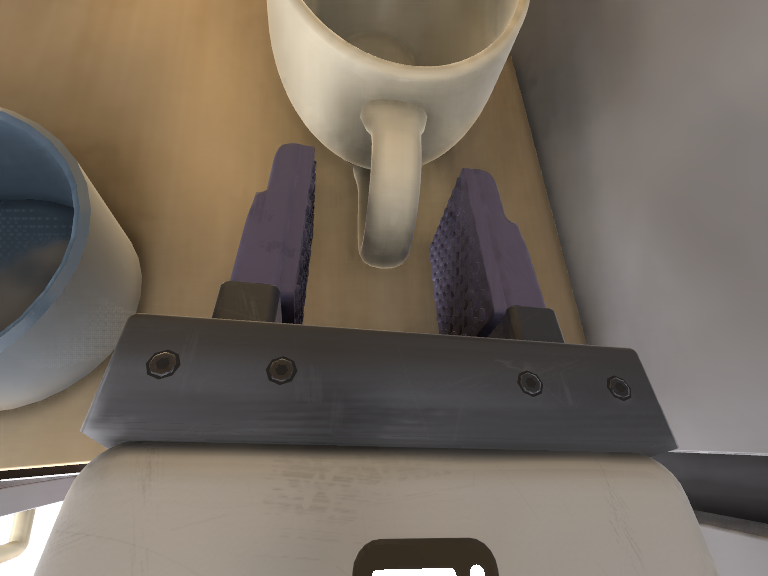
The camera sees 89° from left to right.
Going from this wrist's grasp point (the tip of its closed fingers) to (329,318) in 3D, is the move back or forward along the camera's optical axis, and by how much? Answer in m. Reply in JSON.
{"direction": "forward", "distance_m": 0.026}

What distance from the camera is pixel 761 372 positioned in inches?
4.16

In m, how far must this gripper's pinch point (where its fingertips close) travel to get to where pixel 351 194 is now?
0.053

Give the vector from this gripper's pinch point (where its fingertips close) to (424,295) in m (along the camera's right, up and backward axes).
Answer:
(0.019, -0.031, -0.037)

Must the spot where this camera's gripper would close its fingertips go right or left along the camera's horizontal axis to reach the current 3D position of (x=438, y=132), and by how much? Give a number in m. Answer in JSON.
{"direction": "right", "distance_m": 0.019}

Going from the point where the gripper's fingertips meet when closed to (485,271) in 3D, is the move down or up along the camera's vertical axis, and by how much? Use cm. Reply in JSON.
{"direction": "down", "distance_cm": 2.4}

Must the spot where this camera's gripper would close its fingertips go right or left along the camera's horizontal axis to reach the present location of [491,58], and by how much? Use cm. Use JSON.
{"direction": "right", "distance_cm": 3.3}

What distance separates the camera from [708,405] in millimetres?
120

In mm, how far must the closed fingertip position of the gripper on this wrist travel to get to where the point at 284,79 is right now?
57

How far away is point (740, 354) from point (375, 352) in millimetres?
112

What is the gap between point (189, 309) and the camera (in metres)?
0.147

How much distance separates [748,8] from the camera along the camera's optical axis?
0.354 feet

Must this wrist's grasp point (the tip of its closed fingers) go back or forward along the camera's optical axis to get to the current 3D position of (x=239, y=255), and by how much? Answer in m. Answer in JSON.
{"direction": "back", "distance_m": 0.046}

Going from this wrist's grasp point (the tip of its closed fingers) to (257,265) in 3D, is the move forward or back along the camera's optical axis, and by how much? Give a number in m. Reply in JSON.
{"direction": "back", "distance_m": 0.047}

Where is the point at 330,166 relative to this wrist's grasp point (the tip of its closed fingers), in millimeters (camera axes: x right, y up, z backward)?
(-24, 29, -53)

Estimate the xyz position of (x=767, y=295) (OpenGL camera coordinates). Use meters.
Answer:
(0.103, -0.002, -0.104)

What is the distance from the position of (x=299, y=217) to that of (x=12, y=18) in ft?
0.675

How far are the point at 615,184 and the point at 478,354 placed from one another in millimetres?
125

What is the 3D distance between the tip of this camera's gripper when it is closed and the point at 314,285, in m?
0.049

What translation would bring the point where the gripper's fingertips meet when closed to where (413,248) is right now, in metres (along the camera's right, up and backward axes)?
(0.014, -0.010, -0.045)
